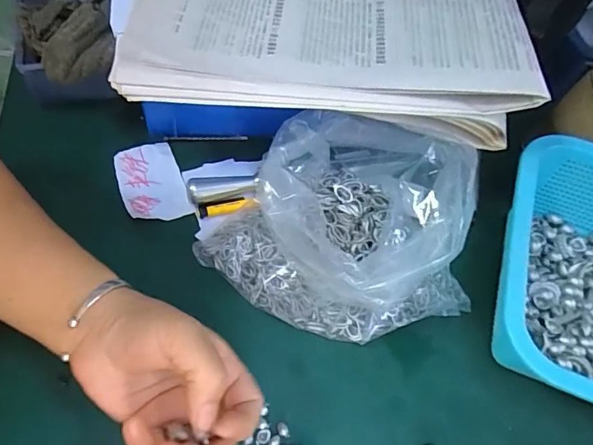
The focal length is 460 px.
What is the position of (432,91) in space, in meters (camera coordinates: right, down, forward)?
(0.084, -0.084, 0.317)

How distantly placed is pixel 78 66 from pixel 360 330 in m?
0.292

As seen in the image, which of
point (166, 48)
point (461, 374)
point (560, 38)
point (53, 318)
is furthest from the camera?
point (560, 38)

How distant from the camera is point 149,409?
25.6 centimetres

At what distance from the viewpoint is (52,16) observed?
378 mm

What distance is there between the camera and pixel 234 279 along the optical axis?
1.151ft

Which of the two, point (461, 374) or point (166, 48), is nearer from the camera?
point (166, 48)

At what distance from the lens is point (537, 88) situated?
314 mm

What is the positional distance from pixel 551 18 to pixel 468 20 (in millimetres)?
67

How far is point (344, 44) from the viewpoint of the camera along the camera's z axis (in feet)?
1.109

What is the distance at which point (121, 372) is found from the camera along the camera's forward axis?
9.61 inches

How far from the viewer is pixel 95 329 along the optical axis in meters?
0.239

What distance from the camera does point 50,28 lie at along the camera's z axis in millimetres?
373

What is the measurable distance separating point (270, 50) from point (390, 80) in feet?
0.278

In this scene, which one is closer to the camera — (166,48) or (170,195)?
(166,48)

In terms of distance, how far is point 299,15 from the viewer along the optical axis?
0.352m

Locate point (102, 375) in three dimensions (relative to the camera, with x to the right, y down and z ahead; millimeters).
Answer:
(-109, 86, 245)

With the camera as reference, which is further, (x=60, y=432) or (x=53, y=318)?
(x=60, y=432)

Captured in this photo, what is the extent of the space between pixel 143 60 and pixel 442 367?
0.305 m

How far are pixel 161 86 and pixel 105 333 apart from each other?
0.168m

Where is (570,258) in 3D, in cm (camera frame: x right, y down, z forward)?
(21.2, 2.9, 40.8)

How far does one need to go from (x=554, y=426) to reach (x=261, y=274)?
225 mm

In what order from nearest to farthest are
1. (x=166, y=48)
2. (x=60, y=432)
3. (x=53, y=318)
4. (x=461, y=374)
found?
(x=53, y=318), (x=60, y=432), (x=166, y=48), (x=461, y=374)
